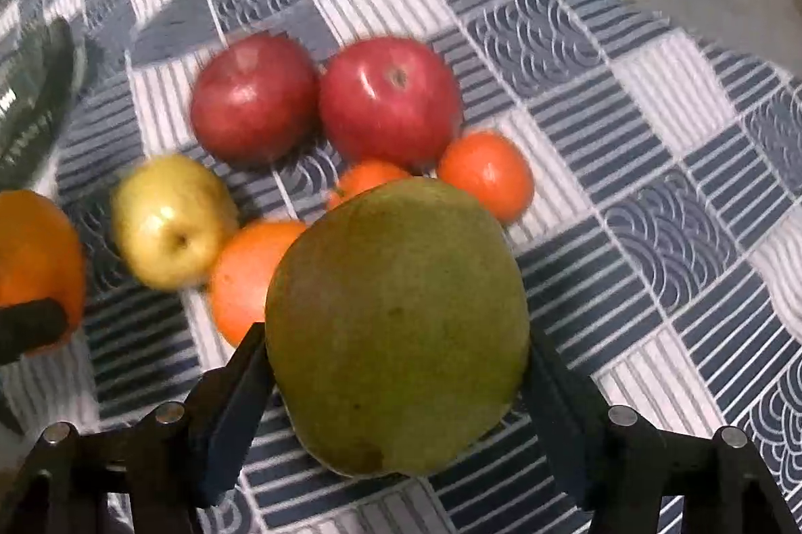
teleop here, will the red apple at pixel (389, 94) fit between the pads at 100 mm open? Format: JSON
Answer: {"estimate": true}
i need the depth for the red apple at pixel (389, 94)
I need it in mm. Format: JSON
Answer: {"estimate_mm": 175}
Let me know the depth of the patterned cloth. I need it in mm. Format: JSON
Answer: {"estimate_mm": 192}
